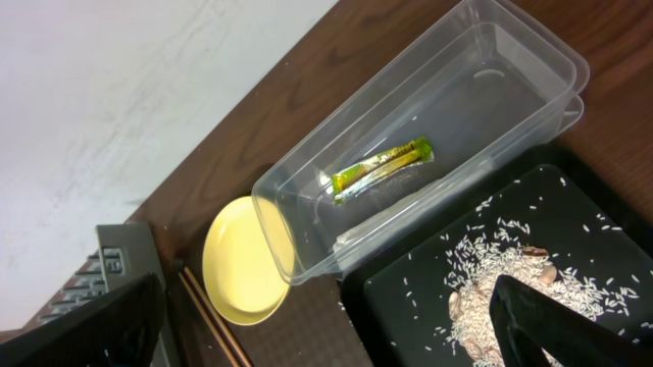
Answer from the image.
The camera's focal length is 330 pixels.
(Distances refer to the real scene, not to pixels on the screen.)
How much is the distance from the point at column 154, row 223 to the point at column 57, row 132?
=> About 24.5 centimeters apart.
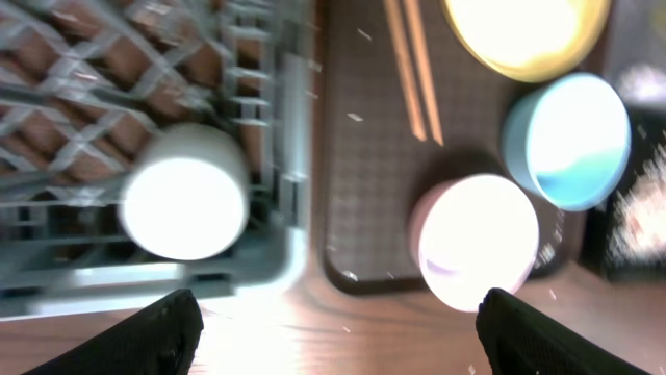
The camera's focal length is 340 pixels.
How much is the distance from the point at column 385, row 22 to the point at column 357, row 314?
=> About 26.7 centimeters apart.
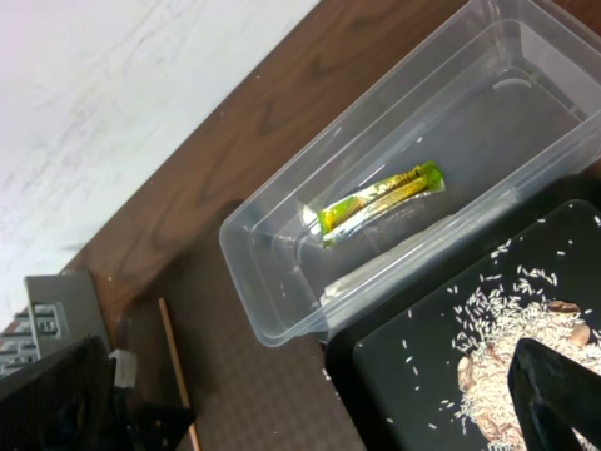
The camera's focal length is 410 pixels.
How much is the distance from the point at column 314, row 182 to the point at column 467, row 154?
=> About 14.4 centimeters apart.
